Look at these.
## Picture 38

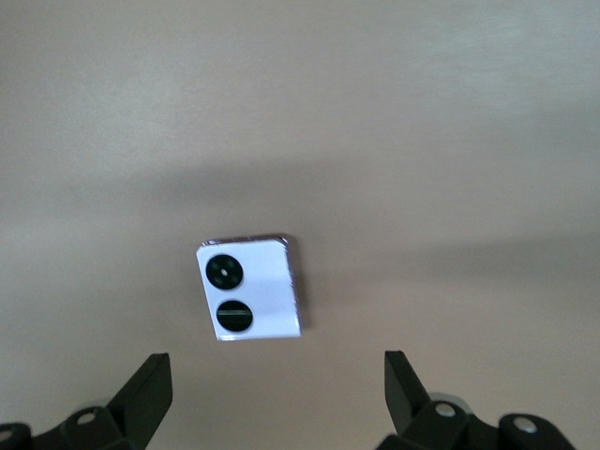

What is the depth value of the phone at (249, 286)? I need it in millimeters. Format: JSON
{"answer_mm": 287}

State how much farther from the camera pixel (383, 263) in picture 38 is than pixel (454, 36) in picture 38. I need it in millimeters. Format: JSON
{"answer_mm": 51}

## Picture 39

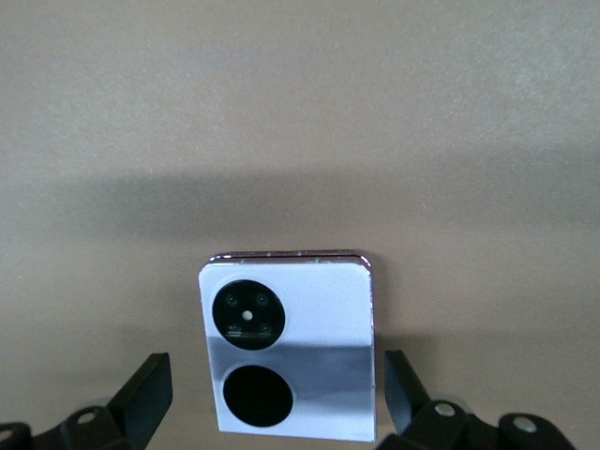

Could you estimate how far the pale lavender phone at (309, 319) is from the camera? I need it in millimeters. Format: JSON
{"answer_mm": 146}

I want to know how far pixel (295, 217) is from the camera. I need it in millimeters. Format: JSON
{"answer_mm": 155}

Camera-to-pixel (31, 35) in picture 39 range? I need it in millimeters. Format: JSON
{"answer_mm": 155}

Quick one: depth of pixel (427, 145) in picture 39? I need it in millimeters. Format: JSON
{"answer_mm": 140}

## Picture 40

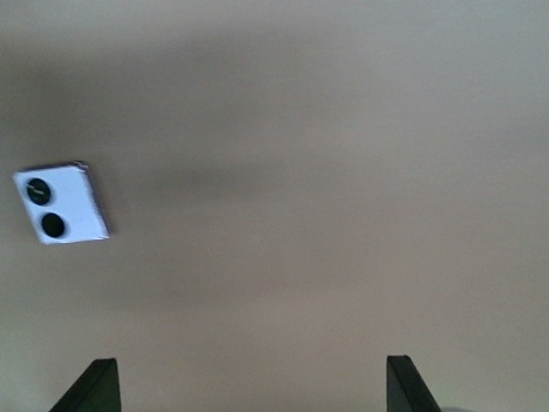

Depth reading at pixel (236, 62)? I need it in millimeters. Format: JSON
{"answer_mm": 404}

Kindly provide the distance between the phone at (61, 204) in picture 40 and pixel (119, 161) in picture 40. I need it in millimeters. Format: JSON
{"answer_mm": 78}

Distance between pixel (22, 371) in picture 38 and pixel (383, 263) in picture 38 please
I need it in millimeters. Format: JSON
{"answer_mm": 380}

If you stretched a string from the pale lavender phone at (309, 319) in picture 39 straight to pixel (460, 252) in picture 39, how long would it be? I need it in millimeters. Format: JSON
{"answer_mm": 67}

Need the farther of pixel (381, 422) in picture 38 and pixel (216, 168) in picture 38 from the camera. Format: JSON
{"answer": "pixel (381, 422) in picture 38"}

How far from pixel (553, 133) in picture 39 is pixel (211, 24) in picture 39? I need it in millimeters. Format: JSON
{"answer_mm": 137}

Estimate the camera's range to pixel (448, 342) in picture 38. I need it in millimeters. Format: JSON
{"answer_mm": 291}

